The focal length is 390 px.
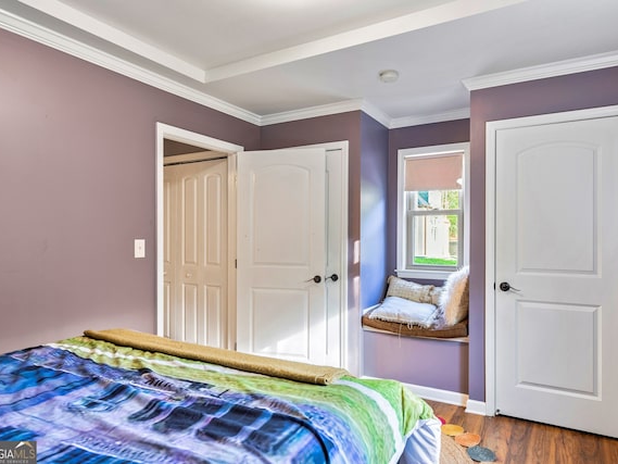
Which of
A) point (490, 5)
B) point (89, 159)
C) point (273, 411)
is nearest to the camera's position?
point (273, 411)

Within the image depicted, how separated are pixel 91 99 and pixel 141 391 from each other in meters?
1.82

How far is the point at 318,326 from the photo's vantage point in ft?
10.4

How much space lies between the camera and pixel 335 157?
128 inches

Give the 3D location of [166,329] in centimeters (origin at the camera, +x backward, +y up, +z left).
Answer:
(-408, -103, 149)

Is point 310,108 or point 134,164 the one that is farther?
point 310,108

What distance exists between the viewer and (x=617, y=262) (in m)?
2.26

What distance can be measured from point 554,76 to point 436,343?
78.6 inches

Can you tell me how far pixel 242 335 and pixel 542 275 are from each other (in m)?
2.32

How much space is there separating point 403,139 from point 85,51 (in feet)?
8.66

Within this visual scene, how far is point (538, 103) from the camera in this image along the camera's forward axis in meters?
2.48

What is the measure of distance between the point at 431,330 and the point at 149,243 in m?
2.14

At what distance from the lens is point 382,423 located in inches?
47.8

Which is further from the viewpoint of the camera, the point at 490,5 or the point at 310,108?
the point at 310,108

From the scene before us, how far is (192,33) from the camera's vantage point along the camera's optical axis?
2277mm

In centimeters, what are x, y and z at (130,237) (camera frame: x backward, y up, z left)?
(-249, -3, 114)

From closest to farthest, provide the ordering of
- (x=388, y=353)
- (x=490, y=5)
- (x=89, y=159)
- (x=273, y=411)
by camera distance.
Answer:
(x=273, y=411) < (x=490, y=5) < (x=89, y=159) < (x=388, y=353)

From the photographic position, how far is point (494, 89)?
8.57 feet

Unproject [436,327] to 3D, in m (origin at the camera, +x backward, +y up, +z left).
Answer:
(-2.92, -0.73, -0.97)

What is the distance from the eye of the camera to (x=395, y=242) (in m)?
3.74

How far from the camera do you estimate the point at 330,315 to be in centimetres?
319

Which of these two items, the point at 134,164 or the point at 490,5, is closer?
the point at 490,5

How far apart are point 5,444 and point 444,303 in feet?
8.81
